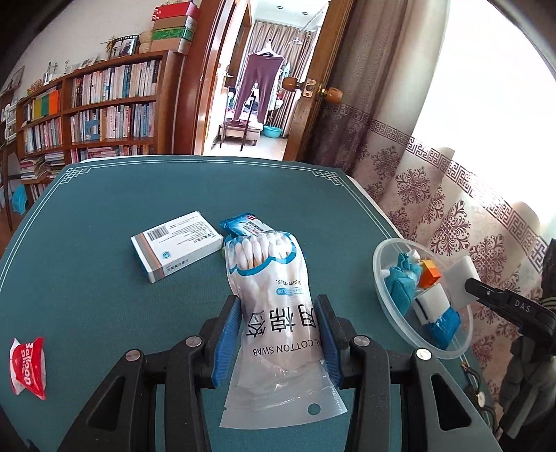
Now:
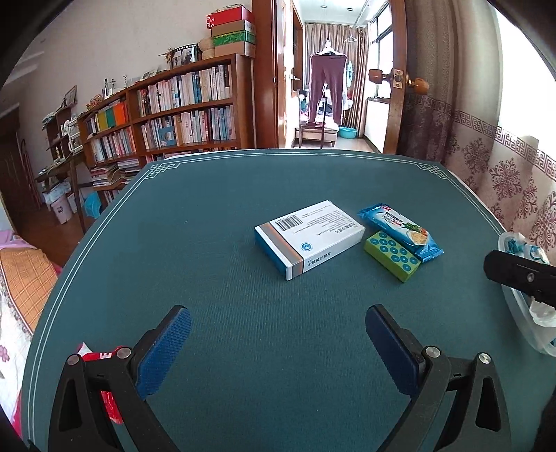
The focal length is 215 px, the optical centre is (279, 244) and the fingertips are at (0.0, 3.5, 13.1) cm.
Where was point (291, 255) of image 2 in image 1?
[153, 262]
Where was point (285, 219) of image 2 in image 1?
[155, 229]
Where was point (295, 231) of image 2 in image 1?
[161, 241]
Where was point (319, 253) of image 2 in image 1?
[176, 260]
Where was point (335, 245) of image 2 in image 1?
[191, 253]
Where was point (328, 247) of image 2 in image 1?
[185, 255]
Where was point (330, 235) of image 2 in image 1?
[188, 245]
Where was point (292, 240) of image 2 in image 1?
[156, 249]
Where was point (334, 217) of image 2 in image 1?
[196, 228]
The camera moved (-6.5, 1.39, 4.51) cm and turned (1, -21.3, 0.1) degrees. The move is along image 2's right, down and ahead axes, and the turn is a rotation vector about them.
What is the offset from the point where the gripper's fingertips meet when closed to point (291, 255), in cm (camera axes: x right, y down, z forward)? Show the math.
In image 1: (153, 262)
Lens distortion: too large to triangulate
Estimated depth ~ 19.3 cm
Right of the camera = (x - centre x) * depth / focal length = (291 - 279) * 19.3 / 215 = 1.1 cm
Down from the camera = (y - centre y) * depth / focal length = (255 - 244) * 19.3 / 215 = 1.0 cm
Offset = (right, down, depth) - fingertips = (1.1, 1.0, 19.3) - (0.0, 3.5, 13.1) = (1.1, -2.5, 6.2) cm
Between the fingers? no
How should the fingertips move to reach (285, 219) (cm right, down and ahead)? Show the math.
In image 1: (155, 229)
Lens distortion: too large to triangulate
Estimated depth ~ 23.0 cm
Right of the camera = (x - centre x) * depth / focal length = (285 - 279) * 23.0 / 215 = 0.6 cm
Down from the camera = (y - centre y) * depth / focal length = (219 - 244) * 23.0 / 215 = -2.7 cm
Offset = (right, down, depth) - fingertips = (0.6, -2.7, 23.0) - (0.0, 3.5, 13.1) = (0.6, -6.2, 9.9) cm
Between the fingers? no
